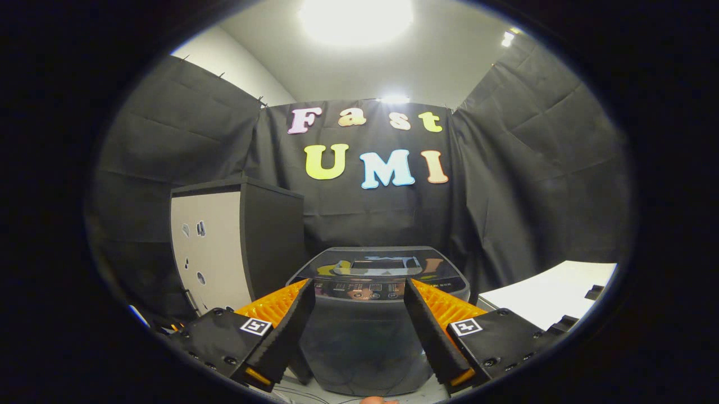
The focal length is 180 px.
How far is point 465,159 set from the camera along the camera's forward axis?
1153 millimetres

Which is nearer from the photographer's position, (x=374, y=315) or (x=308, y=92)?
(x=374, y=315)

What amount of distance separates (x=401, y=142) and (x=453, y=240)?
901 mm

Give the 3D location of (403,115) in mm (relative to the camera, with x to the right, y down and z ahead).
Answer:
(342, -922, 1352)

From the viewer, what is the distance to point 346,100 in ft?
4.586

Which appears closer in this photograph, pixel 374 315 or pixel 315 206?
pixel 374 315

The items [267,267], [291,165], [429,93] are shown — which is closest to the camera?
[267,267]

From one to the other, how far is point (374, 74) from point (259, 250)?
2596 mm

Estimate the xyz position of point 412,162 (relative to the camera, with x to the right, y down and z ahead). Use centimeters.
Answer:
(34.2, -38.5, 122.8)

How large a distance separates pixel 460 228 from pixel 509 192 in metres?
0.442

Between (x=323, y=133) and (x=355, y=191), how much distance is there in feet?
2.048

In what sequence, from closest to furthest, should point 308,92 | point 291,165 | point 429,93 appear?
point 291,165
point 429,93
point 308,92

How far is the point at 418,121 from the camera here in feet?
4.394

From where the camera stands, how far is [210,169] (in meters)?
0.845

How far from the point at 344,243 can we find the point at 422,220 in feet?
1.695

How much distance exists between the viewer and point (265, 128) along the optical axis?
123.4 cm

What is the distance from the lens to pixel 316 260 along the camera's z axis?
48.6 cm

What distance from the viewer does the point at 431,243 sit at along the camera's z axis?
3.660 feet

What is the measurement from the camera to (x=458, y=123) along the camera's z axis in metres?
1.271

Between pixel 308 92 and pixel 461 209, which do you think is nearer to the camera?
pixel 461 209

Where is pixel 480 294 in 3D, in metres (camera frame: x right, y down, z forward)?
(0.325, 0.271, 0.381)

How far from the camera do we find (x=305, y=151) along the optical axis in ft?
4.176

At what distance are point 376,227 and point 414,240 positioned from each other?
265mm
